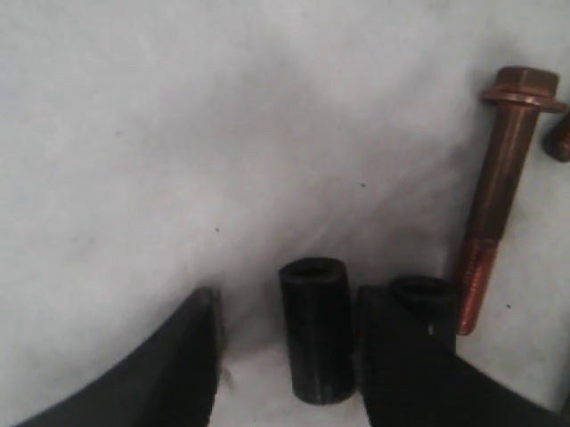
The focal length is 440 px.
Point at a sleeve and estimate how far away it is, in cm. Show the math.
Pixel: (316, 328)
Edges: (286, 335), (351, 327)
Size in the image = √((351 − 286)² + (335 − 327)²) = 65 px
Actual size ≈ 1.7 cm
Depth = focal length × actual size ÷ size in the image = 440 × 1.7 ÷ 65 = 11.5 cm
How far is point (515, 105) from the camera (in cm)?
11.1
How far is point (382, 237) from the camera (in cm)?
13.1
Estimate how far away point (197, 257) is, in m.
0.12
